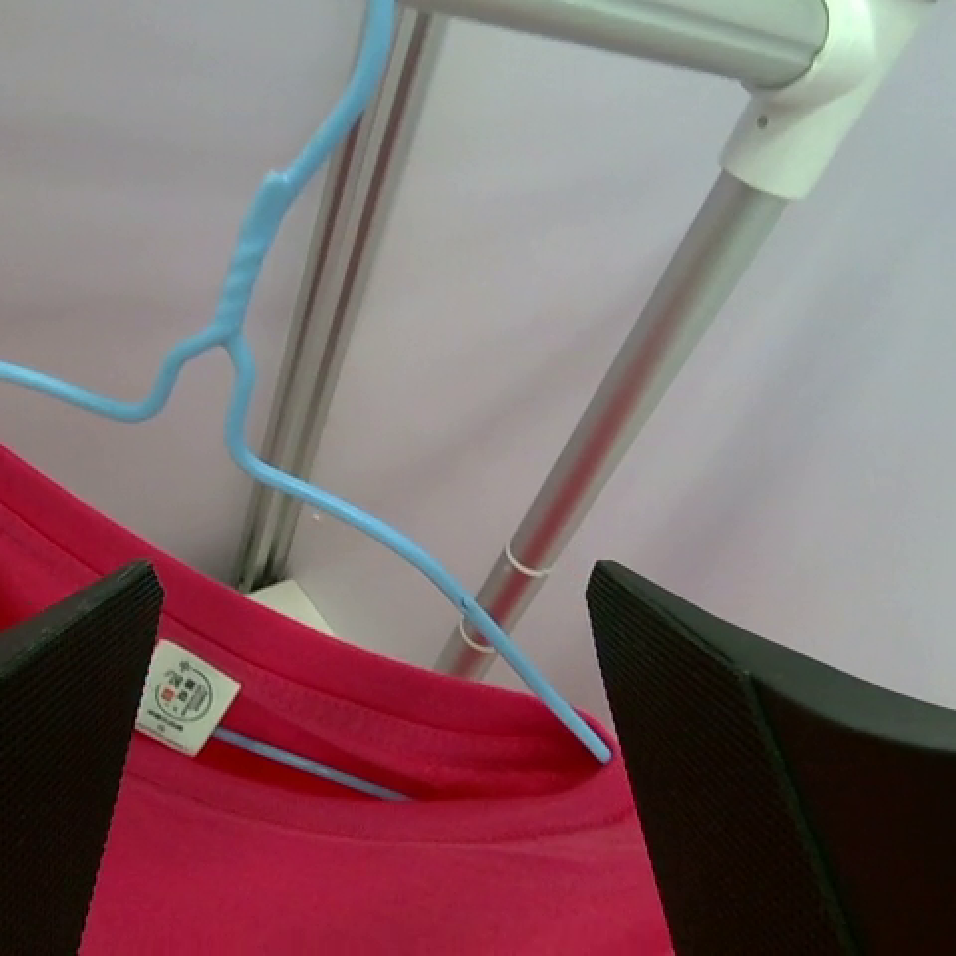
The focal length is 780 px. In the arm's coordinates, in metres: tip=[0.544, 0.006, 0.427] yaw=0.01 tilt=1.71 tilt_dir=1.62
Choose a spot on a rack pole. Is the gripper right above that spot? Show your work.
Rack pole: at (622, 379)
Spot straight below the gripper: (254, 853)
Gap right in the image ≈ 0.084 m
Gap up in the image ≈ 0.114 m
Image right, in the arm's axes = (cos(yaw), sin(yaw)) = (cos(0.01), sin(0.01)) = (1.000, 0.010)
Image up, in the arm's axes = (-sin(yaw), cos(yaw)) = (-0.010, 1.000)
Move = gap right × image right + gap up × image up = 0.084 × (1.000, 0.010) + 0.114 × (-0.010, 1.000) = (0.083, 0.115) m
New position = tip + move = (0.544, 0.006) + (0.083, 0.115) = (0.627, 0.121) m
Distance to move = √(0.083² + 0.115²) = 0.142 m
Lined up (within 0.02 m)? 0.142 ≥ 0.02, so no
